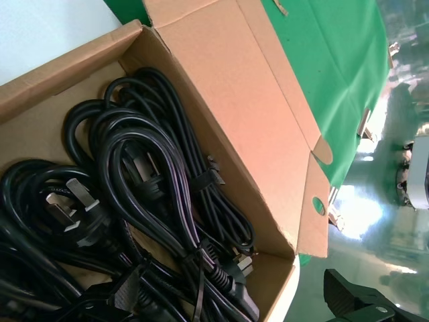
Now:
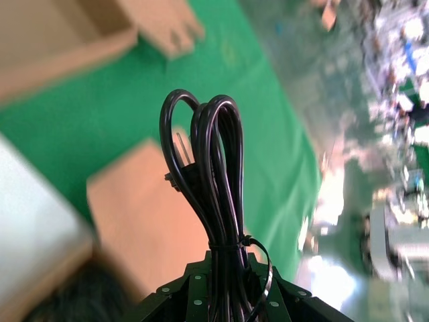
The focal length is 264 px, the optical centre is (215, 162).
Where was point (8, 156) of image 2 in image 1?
out of view
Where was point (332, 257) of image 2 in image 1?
[365, 184]
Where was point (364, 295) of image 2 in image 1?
[391, 223]
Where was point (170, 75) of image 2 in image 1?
out of view
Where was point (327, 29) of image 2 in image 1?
out of view
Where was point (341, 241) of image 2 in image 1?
[376, 169]
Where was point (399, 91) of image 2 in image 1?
out of view
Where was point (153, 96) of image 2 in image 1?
out of view
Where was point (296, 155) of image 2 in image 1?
[365, 33]
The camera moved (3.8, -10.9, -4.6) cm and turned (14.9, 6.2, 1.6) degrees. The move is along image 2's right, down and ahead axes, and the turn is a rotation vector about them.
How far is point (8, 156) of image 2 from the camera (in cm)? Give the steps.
Match in image 1: out of view, so can't triangulate
Depth by eye ≈ 23.8 cm
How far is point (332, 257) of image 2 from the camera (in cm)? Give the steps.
Match in image 1: (365, 184)
Lens distortion: small
Without the rotation = (365, 184) rotated by (-14.9, -6.2, -1.6) degrees = (337, 249)
Parallax in y = 249 - 257 = -8 px, too small to triangulate
Depth by eye ≈ 266.7 cm
